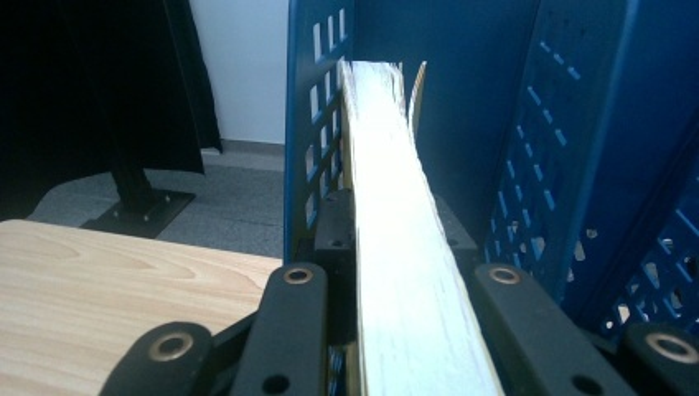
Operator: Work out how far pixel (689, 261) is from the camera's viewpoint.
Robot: 16.5 centimetres.
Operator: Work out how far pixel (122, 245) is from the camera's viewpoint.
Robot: 40.6 centimetres.
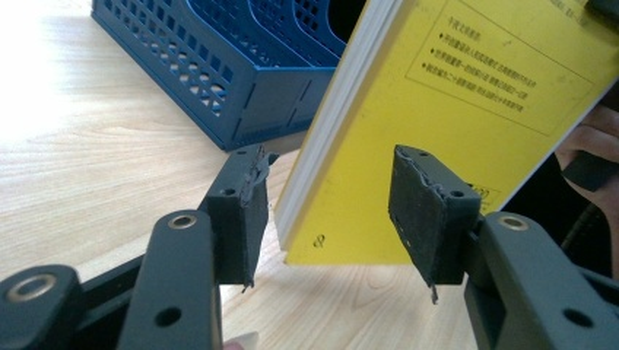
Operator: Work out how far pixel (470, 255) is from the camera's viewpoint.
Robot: 7.7 centimetres.
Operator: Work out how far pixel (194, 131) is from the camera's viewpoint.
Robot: 30.3 centimetres.
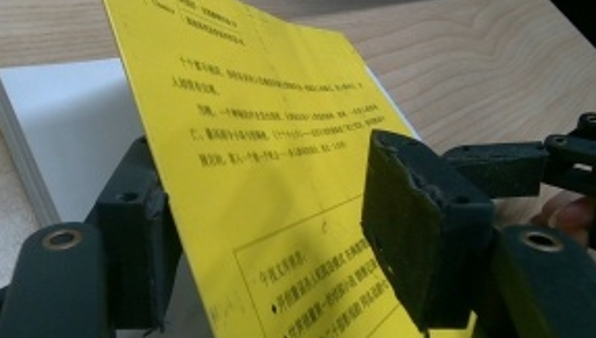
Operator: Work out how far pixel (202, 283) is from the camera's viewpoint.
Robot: 7.3 centimetres.
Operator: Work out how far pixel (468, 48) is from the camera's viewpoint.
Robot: 30.4 centimetres.
